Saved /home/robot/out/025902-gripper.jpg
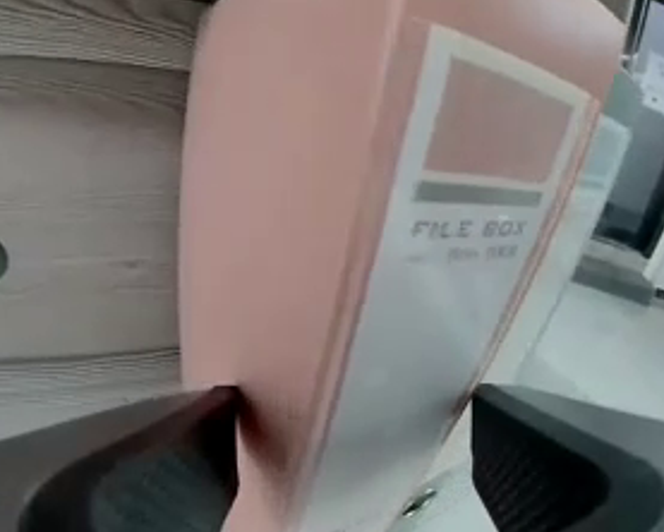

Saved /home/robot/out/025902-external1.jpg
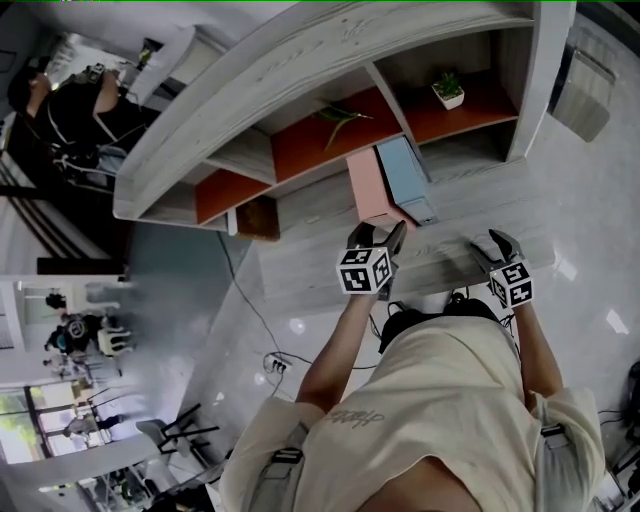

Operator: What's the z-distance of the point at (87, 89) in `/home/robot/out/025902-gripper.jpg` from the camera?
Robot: Approx. 21.5 centimeters.
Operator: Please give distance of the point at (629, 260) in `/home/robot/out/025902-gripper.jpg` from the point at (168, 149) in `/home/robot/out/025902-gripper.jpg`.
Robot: Approx. 371.2 centimeters.
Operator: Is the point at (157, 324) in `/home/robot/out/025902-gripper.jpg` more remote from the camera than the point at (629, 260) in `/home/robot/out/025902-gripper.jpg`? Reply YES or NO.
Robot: NO.
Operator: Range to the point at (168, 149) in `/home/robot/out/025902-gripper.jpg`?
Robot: Approx. 26.8 centimeters.
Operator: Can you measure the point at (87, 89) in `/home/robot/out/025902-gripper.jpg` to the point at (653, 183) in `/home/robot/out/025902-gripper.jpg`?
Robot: Approx. 375.2 centimeters.
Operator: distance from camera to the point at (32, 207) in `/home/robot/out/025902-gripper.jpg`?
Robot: Approx. 23.8 centimeters.
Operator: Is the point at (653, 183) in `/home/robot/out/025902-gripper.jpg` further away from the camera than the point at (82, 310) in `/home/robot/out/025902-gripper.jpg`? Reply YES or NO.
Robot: YES.
